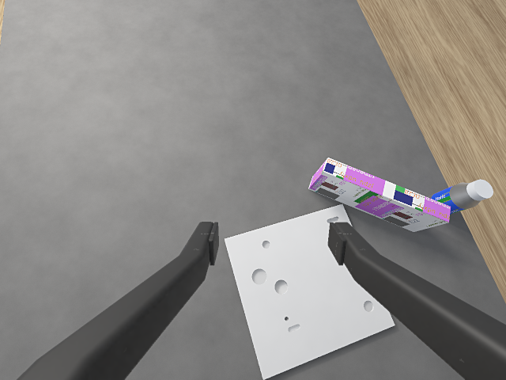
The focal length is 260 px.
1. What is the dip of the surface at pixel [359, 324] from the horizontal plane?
0 degrees
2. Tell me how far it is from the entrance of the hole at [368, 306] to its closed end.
0.004 m
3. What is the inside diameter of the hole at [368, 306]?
0.016 m
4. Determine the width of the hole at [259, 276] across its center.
0.023 m
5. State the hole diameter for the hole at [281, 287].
0.021 m
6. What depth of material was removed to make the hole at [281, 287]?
0.007 m
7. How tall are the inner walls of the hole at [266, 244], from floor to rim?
0.005 m
